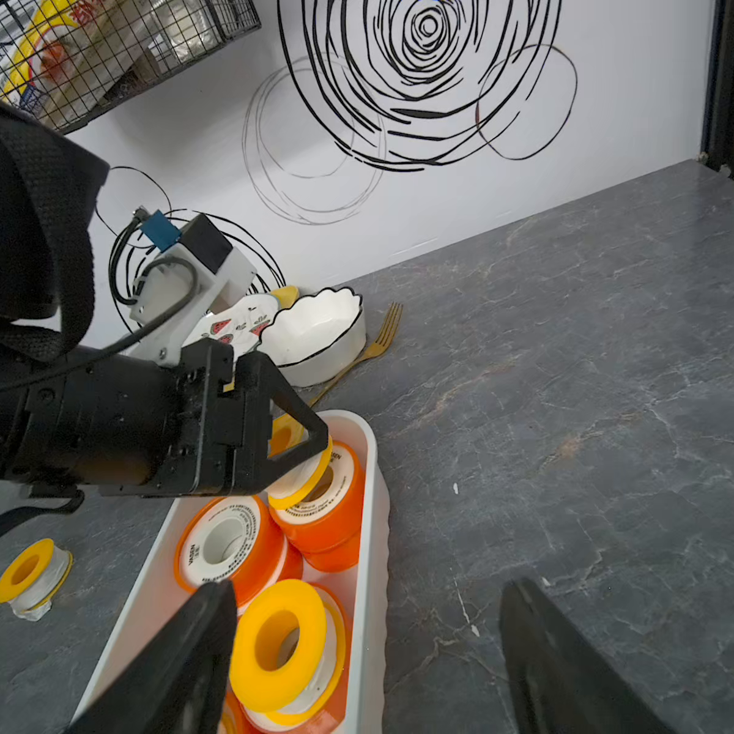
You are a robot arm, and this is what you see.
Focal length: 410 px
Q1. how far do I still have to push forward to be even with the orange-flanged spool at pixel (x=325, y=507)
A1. 0.138m

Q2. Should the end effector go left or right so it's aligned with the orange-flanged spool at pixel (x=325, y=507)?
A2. left

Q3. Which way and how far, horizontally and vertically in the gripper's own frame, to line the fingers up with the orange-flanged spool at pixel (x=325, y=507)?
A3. 0.029m to the left, 0.109m down

